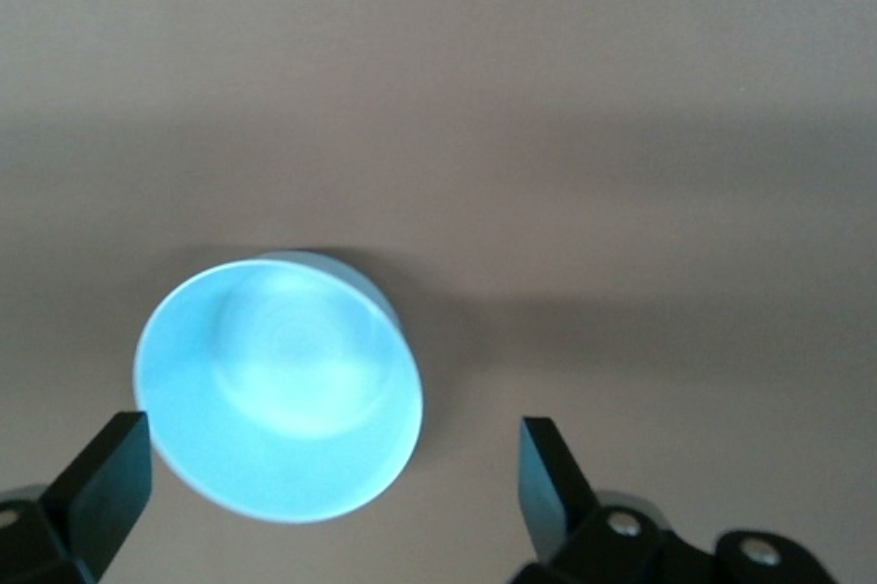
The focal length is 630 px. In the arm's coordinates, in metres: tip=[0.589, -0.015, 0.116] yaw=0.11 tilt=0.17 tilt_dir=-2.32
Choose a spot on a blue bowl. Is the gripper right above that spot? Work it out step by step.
Blue bowl: pixel (277, 381)
Spot straight below the gripper: (378, 310)
Gap right in the picture ≈ -0.055 m
Gap up in the picture ≈ -0.056 m
Picture right, in the arm's axes = (cos(yaw), sin(yaw)) = (cos(0.11), sin(0.11)) = (0.994, 0.110)
Picture up, in the arm's axes = (-sin(yaw), cos(yaw)) = (-0.110, 0.994)
Move = gap right * picture right + gap up * picture up = -0.055 * (0.994, 0.110) + (-0.056) * (-0.110, 0.994) = (-0.049, -0.062) m
New position = tip + move = (0.589, -0.015) + (-0.049, -0.062) = (0.540, -0.077) m
Length of the move = sqrt((-0.049)^2 + (-0.062)^2) = 0.079 m
Lined up (within 0.02 m)? 0.079 >= 0.02, so no
